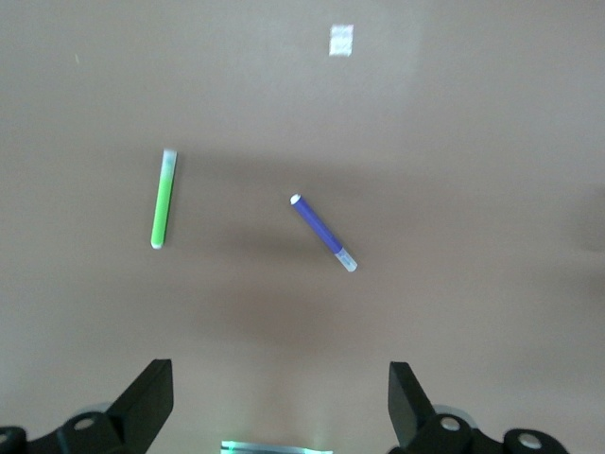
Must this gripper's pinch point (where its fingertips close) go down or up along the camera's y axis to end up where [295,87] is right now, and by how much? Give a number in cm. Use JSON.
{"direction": "up", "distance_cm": 23.2}

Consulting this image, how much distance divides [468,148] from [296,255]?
0.857 feet

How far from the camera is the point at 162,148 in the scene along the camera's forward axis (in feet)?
1.490

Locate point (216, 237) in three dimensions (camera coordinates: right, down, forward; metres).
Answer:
(-0.121, 0.009, 0.496)

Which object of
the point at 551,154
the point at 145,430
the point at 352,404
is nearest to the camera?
the point at 145,430

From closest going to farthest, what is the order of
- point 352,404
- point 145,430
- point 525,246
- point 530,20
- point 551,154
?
point 145,430
point 530,20
point 551,154
point 525,246
point 352,404

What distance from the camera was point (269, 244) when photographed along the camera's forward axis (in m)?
0.500

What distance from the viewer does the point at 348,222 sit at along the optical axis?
0.490 meters

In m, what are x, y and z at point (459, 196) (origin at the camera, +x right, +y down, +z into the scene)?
(0.203, -0.046, 0.479)

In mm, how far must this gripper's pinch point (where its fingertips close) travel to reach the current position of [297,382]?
456

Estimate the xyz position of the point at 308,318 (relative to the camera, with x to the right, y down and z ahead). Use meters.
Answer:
(0.005, 0.129, 0.541)

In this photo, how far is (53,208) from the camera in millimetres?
479

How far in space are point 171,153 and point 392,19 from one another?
0.303 meters

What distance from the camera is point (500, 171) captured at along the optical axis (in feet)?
1.535

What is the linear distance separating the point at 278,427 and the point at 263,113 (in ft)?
1.659

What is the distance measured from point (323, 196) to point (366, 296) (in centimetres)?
16.2

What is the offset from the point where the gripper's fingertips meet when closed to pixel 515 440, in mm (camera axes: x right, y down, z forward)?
(66, -7, -69)

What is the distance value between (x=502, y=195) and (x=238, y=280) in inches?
14.73

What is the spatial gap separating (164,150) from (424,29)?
13.36 inches

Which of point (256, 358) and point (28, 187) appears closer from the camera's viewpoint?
point (28, 187)

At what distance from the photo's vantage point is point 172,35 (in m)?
0.411

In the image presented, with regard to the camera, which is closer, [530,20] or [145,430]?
[145,430]

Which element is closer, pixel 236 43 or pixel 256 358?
pixel 236 43

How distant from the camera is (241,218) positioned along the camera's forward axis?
0.487 metres

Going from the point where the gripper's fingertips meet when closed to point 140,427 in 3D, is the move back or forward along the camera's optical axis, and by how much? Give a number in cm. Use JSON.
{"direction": "back", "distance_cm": 4.3}

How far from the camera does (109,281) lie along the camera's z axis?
51.7 centimetres

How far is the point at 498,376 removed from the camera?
1.907ft
